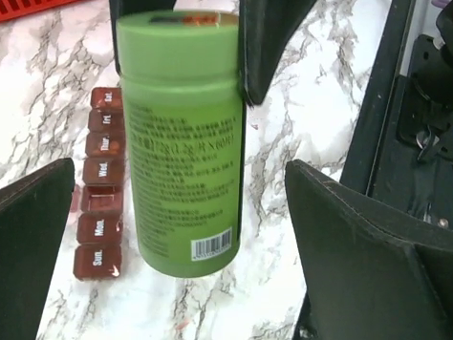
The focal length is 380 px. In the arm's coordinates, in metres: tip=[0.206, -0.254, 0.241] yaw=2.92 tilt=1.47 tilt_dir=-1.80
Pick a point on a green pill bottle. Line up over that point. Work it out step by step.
Green pill bottle: at (184, 106)
Going straight down, the gripper lands at: (178, 170)
Gap right in the picture ~ -0.001 m
Gap up in the picture ~ 0.007 m
Picture right, in the arm's axes = (cos(yaw), sin(yaw)) = (cos(2.92), sin(2.92)) = (-0.976, 0.220)
Picture up, in the arm's axes = (-sin(yaw), cos(yaw)) = (-0.220, -0.976)
Move = gap right * picture right + gap up * picture up = -0.001 * (-0.976, 0.220) + 0.007 * (-0.220, -0.976) = (-0.001, -0.007) m
Goal = tip + move = (0.206, -0.254) + (-0.001, -0.007) = (0.205, -0.261) m
Distance to move = sqrt((-0.001)**2 + (-0.007)**2) = 0.007 m
Lined up before the move (within 0.02 m)? 0.007 < 0.02, so yes
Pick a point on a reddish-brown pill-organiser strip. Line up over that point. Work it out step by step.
Reddish-brown pill-organiser strip: at (101, 203)
Going straight down, the gripper lands at: (178, 170)
Gap right in the picture ~ -0.064 m
Gap up in the picture ~ 0.066 m (as if seen from straight overhead; perspective puts the point's pixel below the landing spot)
Picture right, in the arm's axes = (cos(yaw), sin(yaw)) = (cos(2.92), sin(2.92)) = (-0.976, 0.220)
Picture up, in the arm's axes = (-sin(yaw), cos(yaw)) = (-0.220, -0.976)
Move = gap right * picture right + gap up * picture up = -0.064 * (-0.976, 0.220) + 0.066 * (-0.220, -0.976) = (0.048, -0.078) m
Goal = tip + move = (0.206, -0.254) + (0.048, -0.078) = (0.254, -0.332) m
Distance to move = sqrt(0.048**2 + (-0.078)**2) = 0.092 m
Lined up before the move (within 0.02 m)? 0.092 >= 0.02, so no
